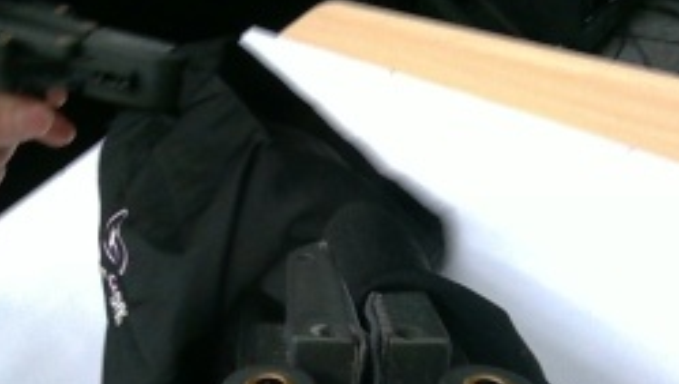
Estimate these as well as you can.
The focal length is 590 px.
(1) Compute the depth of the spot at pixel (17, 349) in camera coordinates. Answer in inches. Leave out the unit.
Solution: 15.5
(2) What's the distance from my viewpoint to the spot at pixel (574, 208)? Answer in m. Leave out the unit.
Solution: 0.357
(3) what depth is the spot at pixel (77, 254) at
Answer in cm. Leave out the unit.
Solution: 45.0
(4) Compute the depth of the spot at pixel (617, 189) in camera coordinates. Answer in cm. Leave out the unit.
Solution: 35.8
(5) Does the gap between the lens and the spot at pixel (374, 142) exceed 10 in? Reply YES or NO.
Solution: YES
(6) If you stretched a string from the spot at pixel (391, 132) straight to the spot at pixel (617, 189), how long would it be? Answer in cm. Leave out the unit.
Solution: 16.1
